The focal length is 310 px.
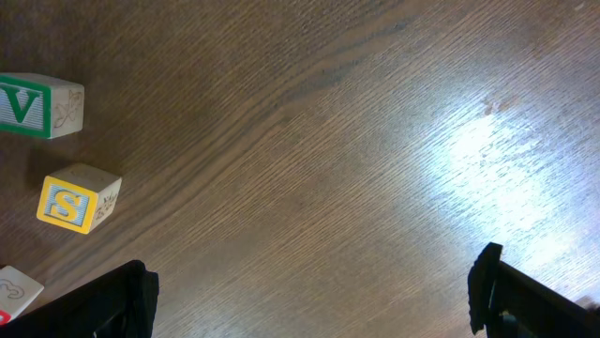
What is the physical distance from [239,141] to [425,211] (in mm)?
151

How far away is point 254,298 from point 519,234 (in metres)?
0.225

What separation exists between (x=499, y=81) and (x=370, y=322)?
0.217m

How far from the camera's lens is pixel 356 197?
0.746 ft

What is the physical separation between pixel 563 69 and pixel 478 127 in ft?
0.223

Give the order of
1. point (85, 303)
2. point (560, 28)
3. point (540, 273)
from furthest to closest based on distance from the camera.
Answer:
point (540, 273) → point (560, 28) → point (85, 303)

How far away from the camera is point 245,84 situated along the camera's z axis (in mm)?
198

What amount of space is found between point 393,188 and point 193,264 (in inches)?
6.43

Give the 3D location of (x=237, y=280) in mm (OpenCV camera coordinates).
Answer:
(-48, 89, 242)

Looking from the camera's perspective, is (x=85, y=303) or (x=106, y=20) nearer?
(x=85, y=303)

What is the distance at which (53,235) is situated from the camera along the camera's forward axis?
21.9 centimetres

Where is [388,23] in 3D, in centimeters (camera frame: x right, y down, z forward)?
(5.8, -9.2, 19.3)

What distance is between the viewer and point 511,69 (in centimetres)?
20.7

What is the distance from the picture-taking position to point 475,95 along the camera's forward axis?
211mm

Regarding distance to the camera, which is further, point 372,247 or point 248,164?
point 372,247

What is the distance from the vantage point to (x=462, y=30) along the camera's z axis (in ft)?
0.647

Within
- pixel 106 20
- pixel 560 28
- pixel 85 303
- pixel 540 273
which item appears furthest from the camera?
pixel 540 273

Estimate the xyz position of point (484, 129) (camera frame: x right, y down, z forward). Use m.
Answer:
(0.135, -0.028, 0.219)

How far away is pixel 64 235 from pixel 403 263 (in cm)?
26.1

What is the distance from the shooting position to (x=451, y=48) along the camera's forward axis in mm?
200

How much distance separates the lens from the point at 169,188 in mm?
215

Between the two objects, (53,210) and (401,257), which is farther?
(401,257)

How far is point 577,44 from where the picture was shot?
0.205m
